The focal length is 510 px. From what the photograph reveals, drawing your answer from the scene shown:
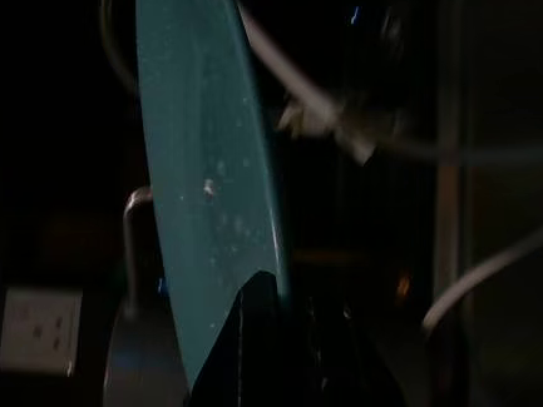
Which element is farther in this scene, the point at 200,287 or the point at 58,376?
the point at 58,376

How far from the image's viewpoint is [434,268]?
1.532 ft

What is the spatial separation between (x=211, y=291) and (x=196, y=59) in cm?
9.0

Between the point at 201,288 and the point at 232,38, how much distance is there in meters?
0.141

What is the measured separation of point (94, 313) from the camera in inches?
20.98

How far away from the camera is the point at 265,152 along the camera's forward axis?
96 millimetres

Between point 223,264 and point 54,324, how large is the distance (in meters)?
0.392

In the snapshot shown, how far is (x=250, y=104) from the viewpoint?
0.317 feet

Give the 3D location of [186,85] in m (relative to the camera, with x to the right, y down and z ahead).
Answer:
(-0.034, -0.046, 0.204)

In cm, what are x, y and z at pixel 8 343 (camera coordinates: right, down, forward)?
(-27.1, 14.4, 51.9)

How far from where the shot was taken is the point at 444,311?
431 millimetres

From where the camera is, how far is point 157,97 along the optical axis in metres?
0.232

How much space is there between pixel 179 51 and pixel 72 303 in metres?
0.395

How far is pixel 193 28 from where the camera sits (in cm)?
18.5

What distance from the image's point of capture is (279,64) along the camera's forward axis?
41.5 centimetres

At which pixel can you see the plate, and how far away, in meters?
(206, 213), 0.207 meters

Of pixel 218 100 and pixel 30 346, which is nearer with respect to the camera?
pixel 218 100

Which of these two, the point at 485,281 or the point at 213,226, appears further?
the point at 485,281
